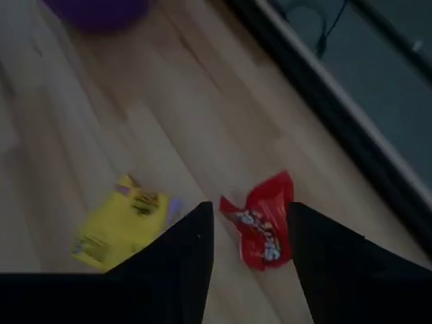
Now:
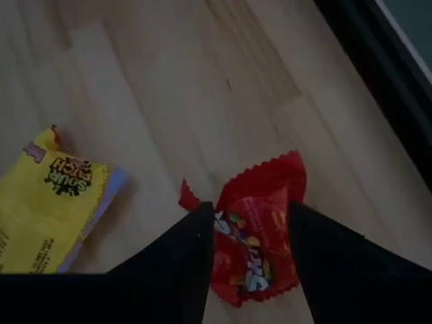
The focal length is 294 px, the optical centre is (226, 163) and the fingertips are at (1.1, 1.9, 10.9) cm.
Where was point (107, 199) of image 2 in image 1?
[170, 215]
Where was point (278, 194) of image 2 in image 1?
[278, 197]
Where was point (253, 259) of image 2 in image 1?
[268, 239]
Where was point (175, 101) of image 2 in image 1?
[202, 146]
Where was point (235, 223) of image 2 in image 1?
[256, 216]
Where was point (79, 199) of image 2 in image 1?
[152, 216]
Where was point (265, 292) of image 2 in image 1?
[278, 261]
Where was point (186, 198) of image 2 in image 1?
[225, 205]
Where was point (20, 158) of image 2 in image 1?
[114, 195]
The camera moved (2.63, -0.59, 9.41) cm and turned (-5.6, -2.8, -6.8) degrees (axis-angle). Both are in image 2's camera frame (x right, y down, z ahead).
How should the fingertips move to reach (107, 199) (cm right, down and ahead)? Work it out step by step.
In image 1: (170, 215)
Lens distortion: small
Without the rotation = (170, 215) rotated by (5.6, 2.8, 6.8) degrees = (181, 180)
Shift in x = 181 - 107 = 74 px
Pixels from centre = 181 - 226 = -45 px
Depth = (focal length * move right - pixels from centre * move ahead) / shift = (294 * 2.63 - (-45) * 9.41) / 74 = (773.22 - (-423.45)) / 74 = 1196.67 / 74 = 16.2 cm
Right of the camera = (x - centre x) * depth / focal length = (107 - 226) * 16.2 / 294 = -6.6 cm
Down from the camera = (y - centre y) * depth / focal length = (199 - 163) * 16.2 / 294 = 2.0 cm
Offset = (right, down, depth) - fingertips = (-6.6, 2.0, 16.2) - (1.1, 1.9, 10.9) = (-7.7, 0.1, 5.3) cm
Between the fingers? no
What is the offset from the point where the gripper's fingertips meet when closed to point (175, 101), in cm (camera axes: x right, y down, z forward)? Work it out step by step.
In image 1: (202, 146)
Lens distortion: small
Without the rotation = (202, 146) rotated by (5.6, 2.8, 6.8) degrees = (220, 115)
Shift in x = 220 - 175 = 45 px
Pixels from centre = 220 - 226 = -6 px
Depth = (focal length * move right - pixels from centre * move ahead) / shift = (294 * 2.63 - (-6) * 9.41) / 45 = (773.22 - (-56.46)) / 45 = 829.68 / 45 = 18.4 cm
Right of the camera = (x - centre x) * depth / focal length = (175 - 226) * 18.4 / 294 = -3.2 cm
Down from the camera = (y - centre y) * depth / focal length = (101 - 163) * 18.4 / 294 = -3.9 cm
Offset = (right, down, depth) - fingertips = (-3.2, -3.9, 18.4) - (1.1, 1.9, 10.9) = (-4.3, -5.8, 7.5) cm
Between the fingers? no
